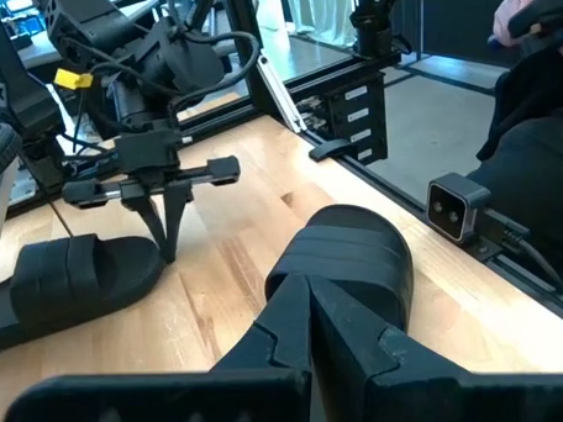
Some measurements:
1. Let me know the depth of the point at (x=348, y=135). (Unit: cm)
79.0
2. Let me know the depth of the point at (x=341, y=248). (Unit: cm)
31.2
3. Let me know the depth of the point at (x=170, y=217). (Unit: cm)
41.9
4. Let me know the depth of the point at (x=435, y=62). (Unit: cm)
324.2
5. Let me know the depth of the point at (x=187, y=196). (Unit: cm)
42.6
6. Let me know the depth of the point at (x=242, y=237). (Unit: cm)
44.2
